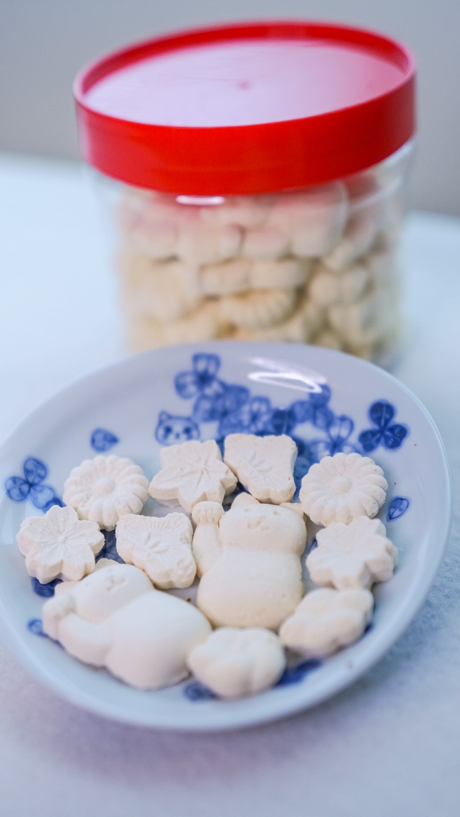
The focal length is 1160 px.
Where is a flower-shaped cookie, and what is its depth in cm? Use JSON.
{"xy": [238, 662], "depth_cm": 29.3}
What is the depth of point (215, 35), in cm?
43.2
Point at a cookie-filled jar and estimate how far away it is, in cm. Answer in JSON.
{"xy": [253, 181], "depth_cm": 36.1}
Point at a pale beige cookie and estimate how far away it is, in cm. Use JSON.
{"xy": [127, 626], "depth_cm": 30.3}
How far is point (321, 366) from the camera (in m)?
0.383
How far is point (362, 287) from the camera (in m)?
0.388
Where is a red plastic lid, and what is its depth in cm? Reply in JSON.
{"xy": [246, 108], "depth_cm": 37.7}
